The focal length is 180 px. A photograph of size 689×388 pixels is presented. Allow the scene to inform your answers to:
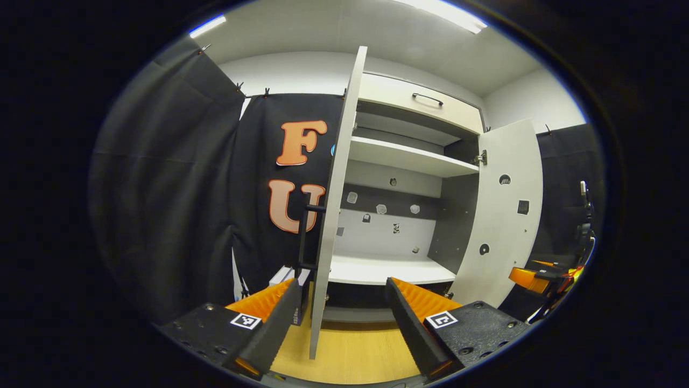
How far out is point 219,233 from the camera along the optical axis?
2.533 ft

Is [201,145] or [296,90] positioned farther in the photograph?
[296,90]

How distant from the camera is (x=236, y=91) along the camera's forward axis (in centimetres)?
69.2

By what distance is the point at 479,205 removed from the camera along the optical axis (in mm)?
451

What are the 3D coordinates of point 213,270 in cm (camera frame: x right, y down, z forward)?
(-75.0, 48.3, 69.9)

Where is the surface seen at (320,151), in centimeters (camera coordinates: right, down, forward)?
(-12.6, -27.7, 90.3)

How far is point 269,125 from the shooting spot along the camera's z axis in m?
0.90

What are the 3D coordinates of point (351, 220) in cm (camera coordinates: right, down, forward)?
(3.5, 11.9, 74.0)

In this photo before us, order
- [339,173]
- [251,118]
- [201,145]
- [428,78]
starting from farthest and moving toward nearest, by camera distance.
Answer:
[428,78]
[251,118]
[201,145]
[339,173]

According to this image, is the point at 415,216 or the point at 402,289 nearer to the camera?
the point at 402,289

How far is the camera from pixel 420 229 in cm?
76.4

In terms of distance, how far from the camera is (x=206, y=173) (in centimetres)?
64.1

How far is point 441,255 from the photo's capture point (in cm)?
64.5

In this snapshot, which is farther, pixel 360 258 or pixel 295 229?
pixel 295 229

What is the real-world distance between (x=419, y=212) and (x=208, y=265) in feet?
3.84

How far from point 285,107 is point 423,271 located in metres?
1.23

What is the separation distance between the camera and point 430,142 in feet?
2.36

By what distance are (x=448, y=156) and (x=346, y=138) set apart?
0.71 metres

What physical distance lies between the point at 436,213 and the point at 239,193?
108.0cm

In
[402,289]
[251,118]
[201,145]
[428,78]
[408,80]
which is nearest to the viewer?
[402,289]

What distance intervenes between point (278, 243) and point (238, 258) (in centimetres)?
32.6

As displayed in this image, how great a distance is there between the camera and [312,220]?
2.974ft

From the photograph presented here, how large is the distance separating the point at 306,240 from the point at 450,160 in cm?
81.8
